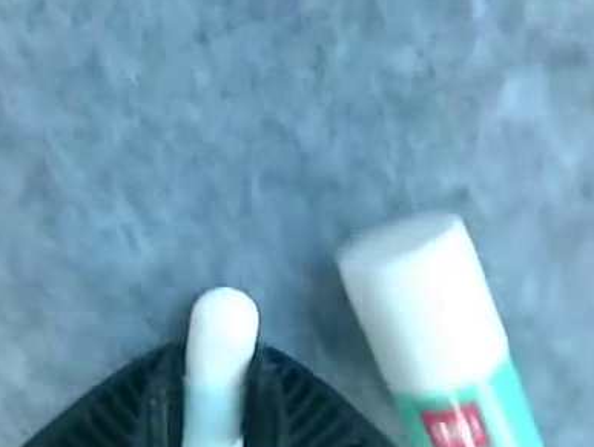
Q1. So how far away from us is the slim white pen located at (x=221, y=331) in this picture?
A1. ~11.2 centimetres

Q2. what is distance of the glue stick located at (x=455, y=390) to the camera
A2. ~10.2 centimetres

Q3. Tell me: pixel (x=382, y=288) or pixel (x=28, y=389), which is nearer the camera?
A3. pixel (x=382, y=288)

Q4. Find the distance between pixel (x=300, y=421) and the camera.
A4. ~10.2 centimetres

